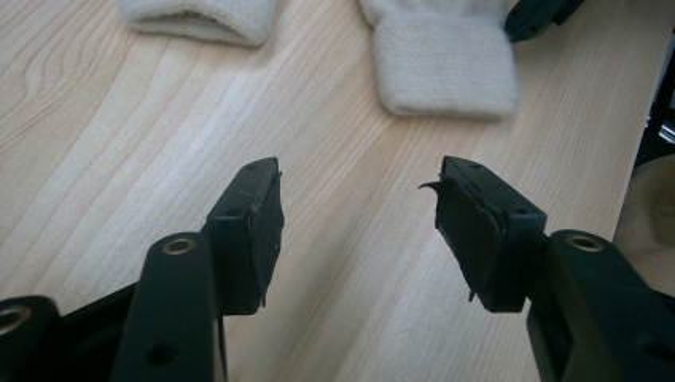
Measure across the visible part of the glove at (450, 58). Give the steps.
True size ≈ 7.1 cm
Edges: (374, 58), (511, 58)
Apparent size = 511 - 374 = 137 px
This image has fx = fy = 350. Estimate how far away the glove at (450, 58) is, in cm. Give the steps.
Depth = focal length * true size / apparent size = 350 * 7.1 / 137 = 18.1 cm
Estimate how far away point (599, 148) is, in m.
0.190
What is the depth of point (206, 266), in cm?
6.9
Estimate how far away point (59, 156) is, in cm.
14.9
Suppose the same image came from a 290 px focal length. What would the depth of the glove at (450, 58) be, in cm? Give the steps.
Depth = focal length * true size / apparent size = 290 * 7.1 / 137 = 15.0 cm
